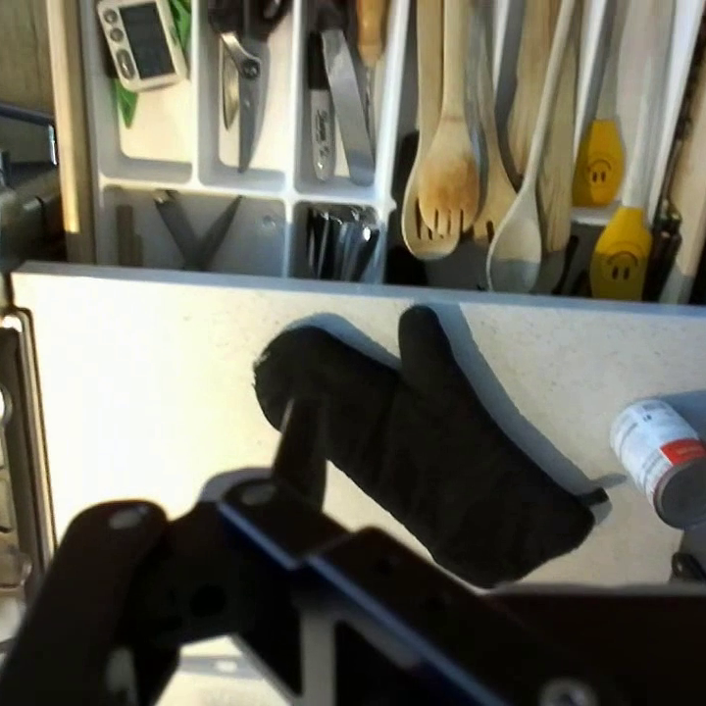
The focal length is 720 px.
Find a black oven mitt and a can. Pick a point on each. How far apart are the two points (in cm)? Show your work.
Black oven mitt: at (429, 462), depth ≈ 66.4 cm
Can: at (660, 462), depth ≈ 61.9 cm
Difference in the image plane ≈ 19.5 cm
Depth difference = 66.4 - 61.9 = 4.5 cm
Straight-line distance = √(difference in the image plane² + depth difference²) = √(19.5² + 4.5²) = 20.0 cm
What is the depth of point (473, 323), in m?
0.668
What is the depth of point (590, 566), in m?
0.786
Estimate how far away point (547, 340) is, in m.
0.683
